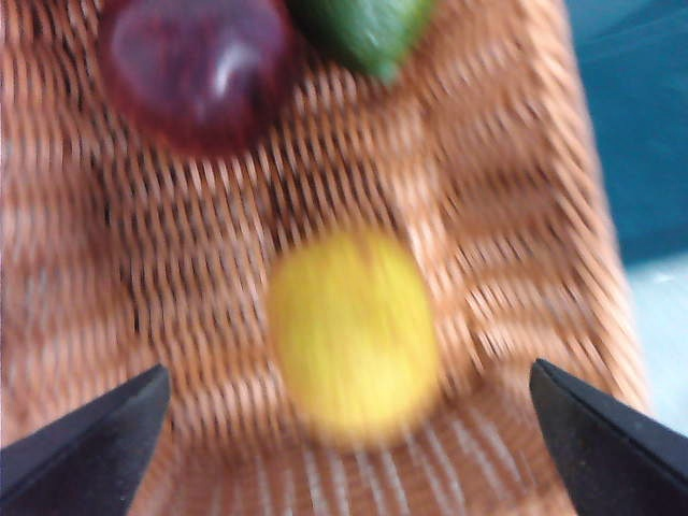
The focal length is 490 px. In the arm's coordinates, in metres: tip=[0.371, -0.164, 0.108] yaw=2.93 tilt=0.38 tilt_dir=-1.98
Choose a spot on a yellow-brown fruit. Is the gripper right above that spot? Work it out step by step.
Yellow-brown fruit: at (354, 334)
Spot straight below the gripper: (348, 354)
Offset right in the picture: about 0.002 m
Offset up in the picture: about 0.006 m
Picture right, in the arm's axes = (cos(yaw), sin(yaw)) = (cos(2.93), sin(2.93)) = (-0.978, 0.210)
Picture up, in the arm's axes = (-sin(yaw), cos(yaw)) = (-0.210, -0.978)
Move = offset right * picture right + offset up * picture up = 0.002 * (-0.978, 0.210) + 0.006 * (-0.210, -0.978) = (-0.003, -0.005) m
Goal = tip + move = (0.371, -0.164) + (-0.003, -0.005) = (0.368, -0.169) m
Length of the move = sqrt((-0.003)^2 + (-0.005)^2) = 0.006 m
Lined up (within 0.02 m)? 0.006 < 0.02, so yes
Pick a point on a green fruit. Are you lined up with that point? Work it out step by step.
Green fruit: at (366, 26)
Spot straight below the gripper: (348, 354)
Offset right in the picture: about 0.006 m
Offset up in the picture: about 0.104 m
Picture right, in the arm's axes = (cos(yaw), sin(yaw)) = (cos(2.93), sin(2.93)) = (-0.978, 0.210)
Picture up, in the arm's axes = (-sin(yaw), cos(yaw)) = (-0.210, -0.978)
Move = offset right * picture right + offset up * picture up = 0.006 * (-0.978, 0.210) + 0.104 * (-0.210, -0.978) = (-0.028, -0.100) m
Goal = tip + move = (0.371, -0.164) + (-0.028, -0.100) = (0.343, -0.264) m
Length of the move = sqrt((-0.028)^2 + (-0.100)^2) = 0.104 m
Lined up (within 0.02 m)? 0.104 >= 0.02, so no
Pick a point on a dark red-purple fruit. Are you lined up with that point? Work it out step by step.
Dark red-purple fruit: at (199, 70)
Spot straight below the gripper: (348, 354)
Offset right in the picture: about -0.042 m
Offset up in the picture: about 0.083 m
Picture right, in the arm's axes = (cos(yaw), sin(yaw)) = (cos(2.93), sin(2.93)) = (-0.978, 0.210)
Picture up, in the arm's axes = (-sin(yaw), cos(yaw)) = (-0.210, -0.978)
Move = offset right * picture right + offset up * picture up = -0.042 * (-0.978, 0.210) + 0.083 * (-0.210, -0.978) = (0.024, -0.090) m
Goal = tip + move = (0.371, -0.164) + (0.024, -0.090) = (0.395, -0.254) m
Length of the move = sqrt(0.024^2 + (-0.090)^2) = 0.093 m
Lined up (within 0.02 m)? 0.093 >= 0.02, so no
